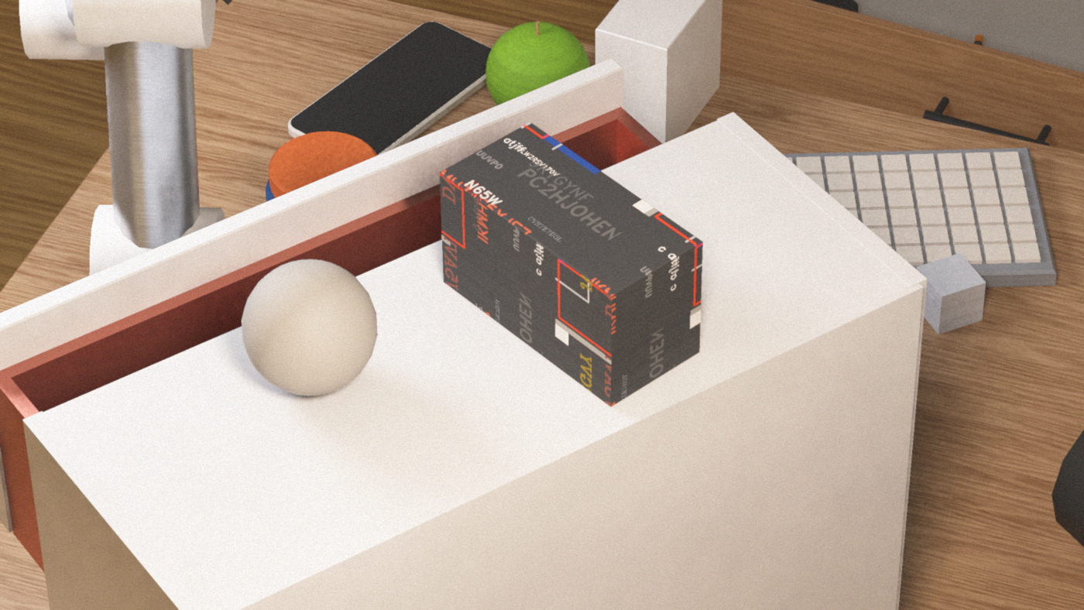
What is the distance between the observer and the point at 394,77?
243.9 cm

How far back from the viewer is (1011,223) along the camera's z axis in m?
2.30

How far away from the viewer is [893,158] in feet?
7.72

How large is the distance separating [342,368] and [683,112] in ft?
2.39

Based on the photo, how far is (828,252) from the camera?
1.81 m

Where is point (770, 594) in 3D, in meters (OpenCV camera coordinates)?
(0.121, 0.154, 1.870)

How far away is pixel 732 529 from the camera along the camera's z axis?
1816 mm

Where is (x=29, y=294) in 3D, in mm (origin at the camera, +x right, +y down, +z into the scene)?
(-333, -7, 2281)

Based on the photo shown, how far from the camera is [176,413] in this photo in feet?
5.66

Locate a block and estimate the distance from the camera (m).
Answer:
(952, 293), 2.227 m

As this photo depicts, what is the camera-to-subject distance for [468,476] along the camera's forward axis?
1691mm

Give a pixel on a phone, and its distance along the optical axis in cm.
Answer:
[400, 89], 242.8 cm

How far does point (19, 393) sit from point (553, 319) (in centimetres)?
28.3

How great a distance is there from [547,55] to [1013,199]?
1.072 feet

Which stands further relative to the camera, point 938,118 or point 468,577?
point 938,118

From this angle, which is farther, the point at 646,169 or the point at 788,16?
the point at 788,16

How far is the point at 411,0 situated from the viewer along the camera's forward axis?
3615 millimetres
